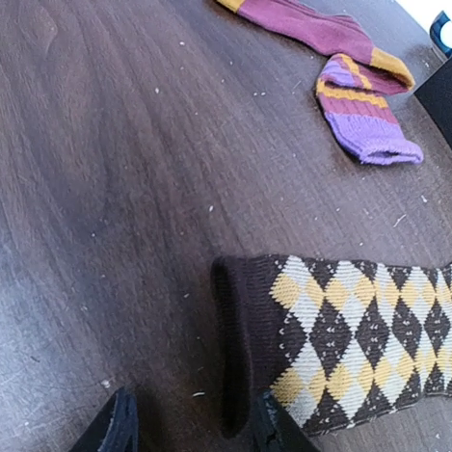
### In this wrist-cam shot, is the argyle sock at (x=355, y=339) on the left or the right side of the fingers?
right

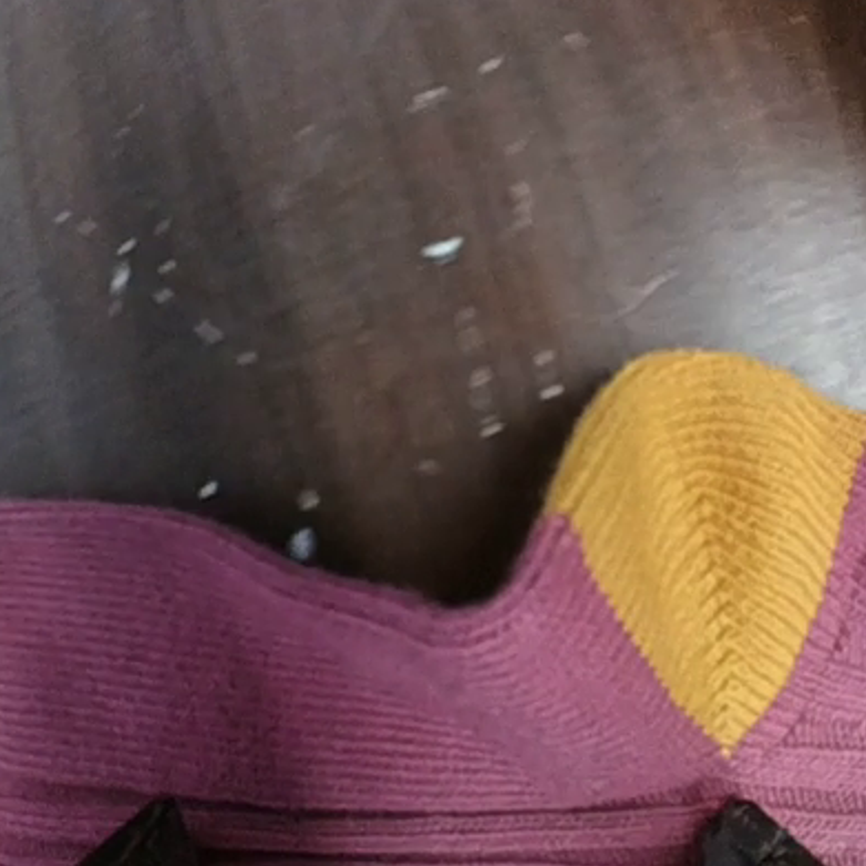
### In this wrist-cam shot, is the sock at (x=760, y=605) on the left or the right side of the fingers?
right

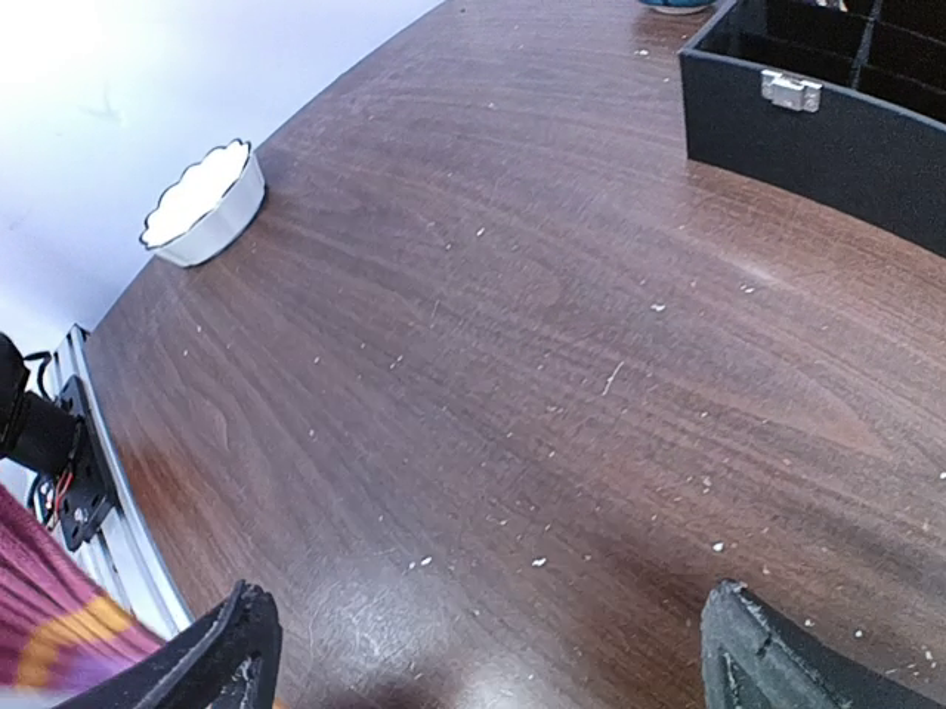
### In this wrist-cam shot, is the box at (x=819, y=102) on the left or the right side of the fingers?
right

